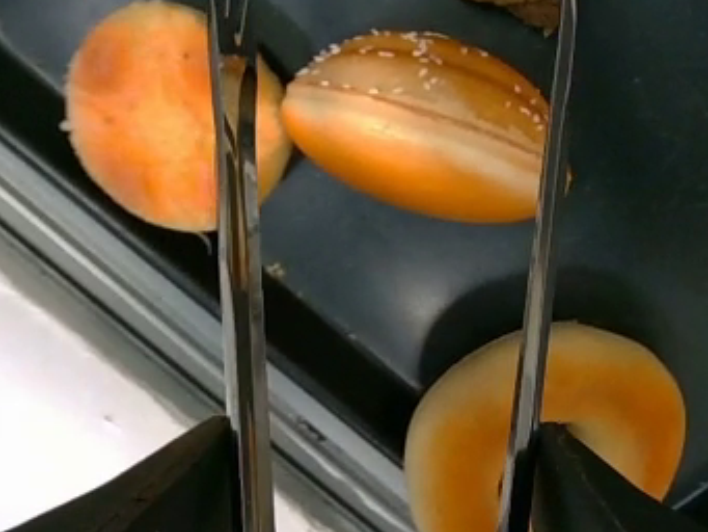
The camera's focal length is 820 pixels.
In this wrist-camera shot, is the round bun to the right or the left of the donut?

left

I'm trying to figure out the layout here. Is the sesame roll on the left or the right of the round bun in the photo?

right

Is a finger opening of 22mm too small for the sesame roll? Yes or no?

yes

I need the image direction: is the donut up or down from the round bun in this shot?

down

which way does the donut move in the image to get to the sesame roll, up or down?

up

